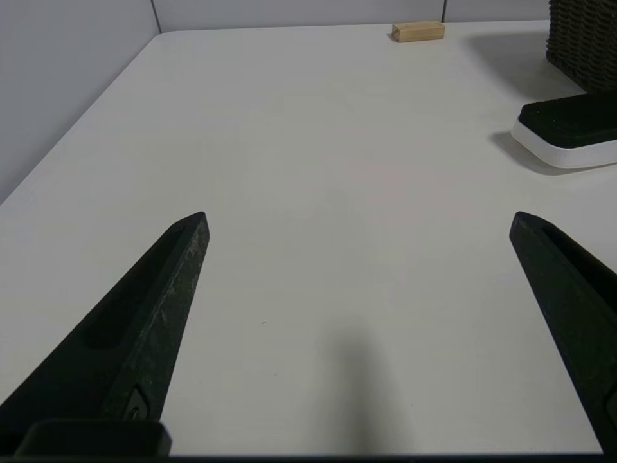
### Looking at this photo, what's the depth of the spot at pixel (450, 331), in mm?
225 mm

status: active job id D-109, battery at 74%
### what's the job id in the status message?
the job id is D-109.

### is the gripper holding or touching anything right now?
no, nothing

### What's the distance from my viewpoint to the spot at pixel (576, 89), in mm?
406 mm

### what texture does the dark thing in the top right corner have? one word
woven

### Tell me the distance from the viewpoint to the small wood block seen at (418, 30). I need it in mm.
508 mm

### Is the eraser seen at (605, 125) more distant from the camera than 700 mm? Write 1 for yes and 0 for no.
0

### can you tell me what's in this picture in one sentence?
an open black gripper is over a mostly empty white table with a small wooden block at the far edge, and a black and white rounded object and part of a dark woven basket on the right.

